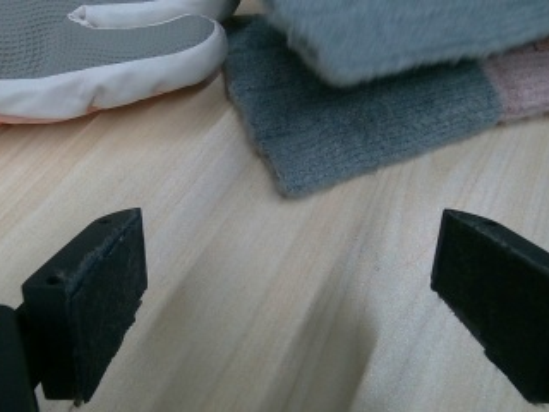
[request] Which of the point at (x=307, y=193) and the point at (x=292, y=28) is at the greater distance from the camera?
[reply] It's the point at (x=307, y=193).
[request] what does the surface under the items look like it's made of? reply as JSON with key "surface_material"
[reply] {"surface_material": "wood"}
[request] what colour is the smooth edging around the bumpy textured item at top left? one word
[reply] White
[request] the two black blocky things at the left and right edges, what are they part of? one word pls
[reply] Gripper
